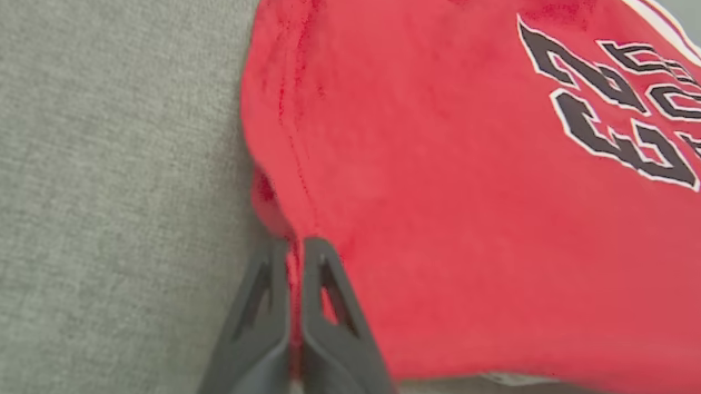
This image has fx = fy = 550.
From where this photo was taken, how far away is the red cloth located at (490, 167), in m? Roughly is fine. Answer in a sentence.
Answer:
From the lens, the red cloth located at (490, 167) is about 0.20 meters away.
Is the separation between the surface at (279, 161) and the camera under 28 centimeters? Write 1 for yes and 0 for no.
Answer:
1
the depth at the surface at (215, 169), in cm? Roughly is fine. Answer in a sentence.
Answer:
The camera is separated from the surface at (215, 169) by 15 centimeters.
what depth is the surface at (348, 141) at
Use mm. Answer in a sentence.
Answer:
Measured from the camera, the surface at (348, 141) is 172 millimeters away.
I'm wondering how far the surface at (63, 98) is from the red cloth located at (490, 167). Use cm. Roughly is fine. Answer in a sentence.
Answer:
The surface at (63, 98) lies at a distance from the red cloth located at (490, 167) of about 14 centimeters.
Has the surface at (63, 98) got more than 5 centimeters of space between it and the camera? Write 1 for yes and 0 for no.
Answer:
1
